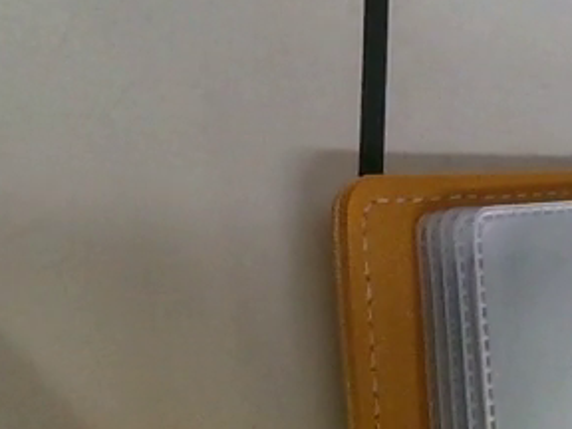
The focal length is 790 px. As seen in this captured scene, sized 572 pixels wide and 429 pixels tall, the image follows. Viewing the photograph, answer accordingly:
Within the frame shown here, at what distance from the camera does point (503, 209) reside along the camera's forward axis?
0.335 ft

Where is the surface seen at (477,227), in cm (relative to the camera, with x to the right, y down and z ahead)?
(2.5, 0.2, 10.1)

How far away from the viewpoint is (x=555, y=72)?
0.124 meters

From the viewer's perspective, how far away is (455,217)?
10.2 cm

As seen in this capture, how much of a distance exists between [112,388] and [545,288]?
0.058m

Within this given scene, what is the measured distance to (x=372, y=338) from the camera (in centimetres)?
10.1

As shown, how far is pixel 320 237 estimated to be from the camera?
10.5cm

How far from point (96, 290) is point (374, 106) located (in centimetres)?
4.5

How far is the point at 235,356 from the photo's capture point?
0.099 m

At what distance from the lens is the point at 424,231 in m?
0.104

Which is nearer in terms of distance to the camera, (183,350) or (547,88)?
(183,350)

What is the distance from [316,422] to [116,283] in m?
0.032

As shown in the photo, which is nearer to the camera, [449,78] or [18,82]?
[18,82]

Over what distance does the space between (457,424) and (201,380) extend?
0.034 metres

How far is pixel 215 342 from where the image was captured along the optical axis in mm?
98

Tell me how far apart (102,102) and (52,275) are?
21 mm

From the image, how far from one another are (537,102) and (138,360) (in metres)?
0.072

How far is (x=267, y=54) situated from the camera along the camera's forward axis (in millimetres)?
104

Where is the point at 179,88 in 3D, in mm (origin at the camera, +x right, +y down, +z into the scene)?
(-13, -15, 99)

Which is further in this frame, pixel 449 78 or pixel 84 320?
pixel 449 78

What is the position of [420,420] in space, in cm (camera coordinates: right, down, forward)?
(1.8, 2.7, 10.1)
